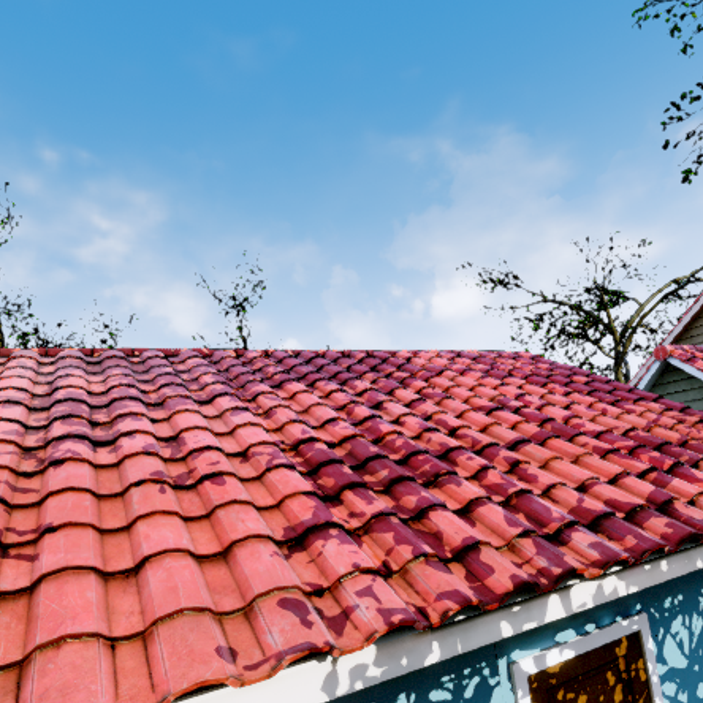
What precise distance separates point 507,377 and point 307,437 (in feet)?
16.0

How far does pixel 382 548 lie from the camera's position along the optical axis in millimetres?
3562

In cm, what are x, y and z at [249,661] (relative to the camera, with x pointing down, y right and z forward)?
(163, -53, 249)

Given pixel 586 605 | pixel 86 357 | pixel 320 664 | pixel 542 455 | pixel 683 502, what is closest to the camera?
pixel 320 664

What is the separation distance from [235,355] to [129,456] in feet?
13.9

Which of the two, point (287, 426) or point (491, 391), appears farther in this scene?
point (491, 391)

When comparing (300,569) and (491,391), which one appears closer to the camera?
(300,569)

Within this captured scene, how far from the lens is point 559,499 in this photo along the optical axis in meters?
4.62

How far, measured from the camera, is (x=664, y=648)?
4.61 m

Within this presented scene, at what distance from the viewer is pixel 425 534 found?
385cm

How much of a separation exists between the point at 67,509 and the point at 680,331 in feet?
57.7

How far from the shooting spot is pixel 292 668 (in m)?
2.51

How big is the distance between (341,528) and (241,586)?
3.17 feet

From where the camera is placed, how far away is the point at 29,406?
524cm

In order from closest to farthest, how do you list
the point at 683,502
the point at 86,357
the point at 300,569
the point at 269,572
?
the point at 269,572 < the point at 300,569 < the point at 683,502 < the point at 86,357

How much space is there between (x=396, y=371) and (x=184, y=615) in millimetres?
5965

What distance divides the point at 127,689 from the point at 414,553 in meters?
1.91

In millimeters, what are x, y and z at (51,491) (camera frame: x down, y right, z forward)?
(1047, -2204, 3656)

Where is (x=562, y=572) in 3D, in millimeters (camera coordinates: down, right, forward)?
(1582, 1505, 3424)

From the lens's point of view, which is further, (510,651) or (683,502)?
(683,502)

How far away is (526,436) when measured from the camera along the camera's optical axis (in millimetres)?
6258

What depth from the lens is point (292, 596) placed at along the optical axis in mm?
2894

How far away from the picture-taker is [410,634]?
2849 mm
